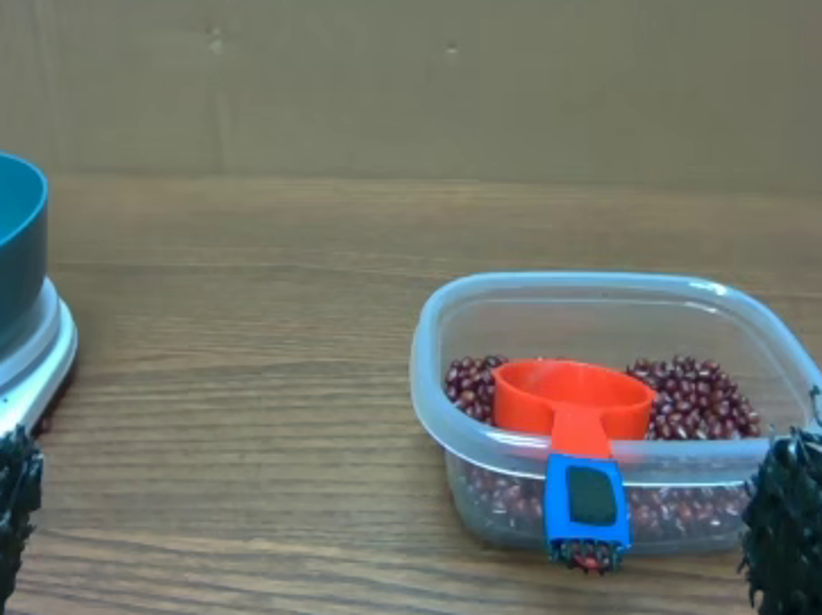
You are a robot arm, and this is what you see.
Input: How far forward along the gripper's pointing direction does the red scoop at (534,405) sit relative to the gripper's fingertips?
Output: 15.3 centimetres
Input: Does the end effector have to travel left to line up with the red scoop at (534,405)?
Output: No
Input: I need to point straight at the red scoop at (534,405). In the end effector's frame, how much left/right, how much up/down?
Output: 5.0 centimetres to the right; 11.5 centimetres down
